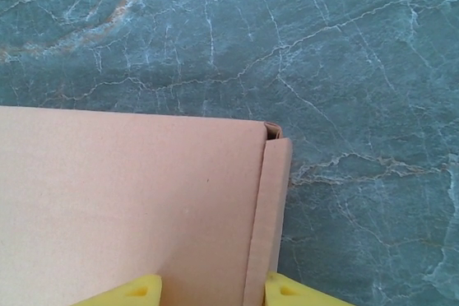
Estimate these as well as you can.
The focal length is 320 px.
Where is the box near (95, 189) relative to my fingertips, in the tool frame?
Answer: left: 3.8 centimeters; up: 2.2 centimeters; forward: 2.2 centimeters
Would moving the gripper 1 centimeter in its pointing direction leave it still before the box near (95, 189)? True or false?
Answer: true
